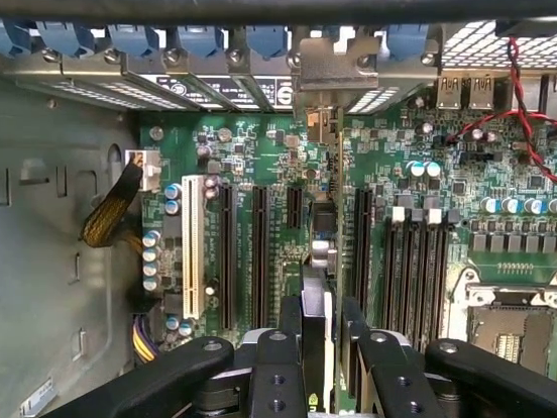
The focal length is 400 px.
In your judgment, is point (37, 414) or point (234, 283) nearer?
point (37, 414)

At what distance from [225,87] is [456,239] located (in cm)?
16.7

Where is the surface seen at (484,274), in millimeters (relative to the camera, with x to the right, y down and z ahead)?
(127, 40, 240)

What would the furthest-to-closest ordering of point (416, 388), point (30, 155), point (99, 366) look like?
point (99, 366), point (30, 155), point (416, 388)

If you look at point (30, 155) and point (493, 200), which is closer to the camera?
point (30, 155)

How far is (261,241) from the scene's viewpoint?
243mm

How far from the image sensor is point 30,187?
0.526ft

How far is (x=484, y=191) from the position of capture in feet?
0.769

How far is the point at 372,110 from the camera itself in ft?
0.690

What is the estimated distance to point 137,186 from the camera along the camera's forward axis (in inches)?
7.58

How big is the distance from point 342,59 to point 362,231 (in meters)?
0.136

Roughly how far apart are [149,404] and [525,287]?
0.231 m

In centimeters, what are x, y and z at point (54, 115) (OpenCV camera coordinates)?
(-9.7, -4.1, 17.3)

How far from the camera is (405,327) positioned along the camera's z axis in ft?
0.804

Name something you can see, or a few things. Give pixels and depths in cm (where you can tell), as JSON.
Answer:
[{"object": "CPU socket", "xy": [511, 325], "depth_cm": 24.1}, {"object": "green motherboard", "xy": [270, 158], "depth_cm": 24.2}, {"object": "gpu", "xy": [316, 260]}]

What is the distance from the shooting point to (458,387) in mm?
96

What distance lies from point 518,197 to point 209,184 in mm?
185

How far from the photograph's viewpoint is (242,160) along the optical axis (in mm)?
243
